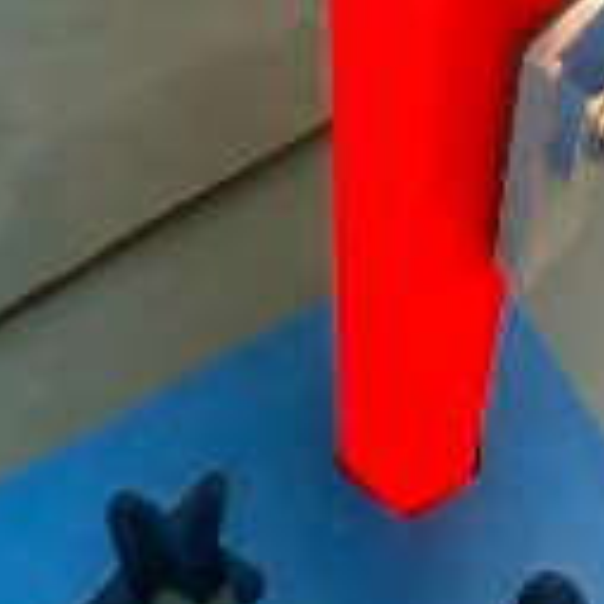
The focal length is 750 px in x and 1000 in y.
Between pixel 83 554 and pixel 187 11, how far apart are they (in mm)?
178

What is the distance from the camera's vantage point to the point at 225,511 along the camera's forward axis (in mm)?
200

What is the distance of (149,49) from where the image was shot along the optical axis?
30.6 cm

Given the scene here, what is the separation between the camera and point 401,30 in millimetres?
113

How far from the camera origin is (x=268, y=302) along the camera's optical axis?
0.295 metres

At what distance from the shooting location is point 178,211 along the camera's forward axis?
32.1 centimetres

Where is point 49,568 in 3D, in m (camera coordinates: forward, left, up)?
(0.196, 0.063, -0.050)

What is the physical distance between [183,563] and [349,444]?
0.061 m

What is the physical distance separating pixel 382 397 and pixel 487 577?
0.051m

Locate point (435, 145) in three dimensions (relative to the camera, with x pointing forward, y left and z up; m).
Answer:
(0.122, -0.022, 0.020)

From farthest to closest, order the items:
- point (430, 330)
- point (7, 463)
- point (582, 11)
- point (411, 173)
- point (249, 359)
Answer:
point (7, 463)
point (249, 359)
point (430, 330)
point (411, 173)
point (582, 11)

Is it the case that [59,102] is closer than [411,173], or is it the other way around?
[411,173]

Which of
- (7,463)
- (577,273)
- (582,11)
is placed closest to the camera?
(582,11)

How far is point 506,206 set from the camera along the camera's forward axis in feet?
0.408

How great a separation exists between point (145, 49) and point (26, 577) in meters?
0.169

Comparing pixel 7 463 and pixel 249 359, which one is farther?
pixel 7 463

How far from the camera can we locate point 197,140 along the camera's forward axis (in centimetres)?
31.6

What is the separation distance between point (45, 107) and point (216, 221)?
72mm

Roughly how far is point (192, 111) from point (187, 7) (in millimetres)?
32

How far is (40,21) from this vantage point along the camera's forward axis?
0.292 m

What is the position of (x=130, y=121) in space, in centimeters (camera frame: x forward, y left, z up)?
(30.6, 6.7, 5.4)

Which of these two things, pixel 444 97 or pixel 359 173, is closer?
pixel 444 97

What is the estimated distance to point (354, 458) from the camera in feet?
0.621
